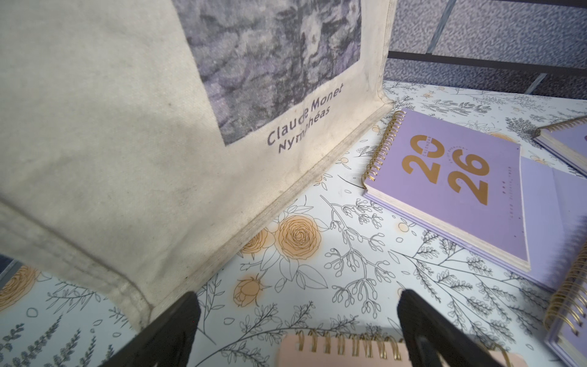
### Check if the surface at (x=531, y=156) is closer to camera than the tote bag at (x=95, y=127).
no

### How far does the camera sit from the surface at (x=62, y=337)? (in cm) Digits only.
13.4

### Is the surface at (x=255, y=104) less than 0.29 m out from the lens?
yes

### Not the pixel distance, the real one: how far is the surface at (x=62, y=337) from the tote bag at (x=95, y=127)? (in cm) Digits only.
14.7

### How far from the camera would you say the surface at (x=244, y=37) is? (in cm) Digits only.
10.7

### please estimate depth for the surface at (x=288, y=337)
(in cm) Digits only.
13.0

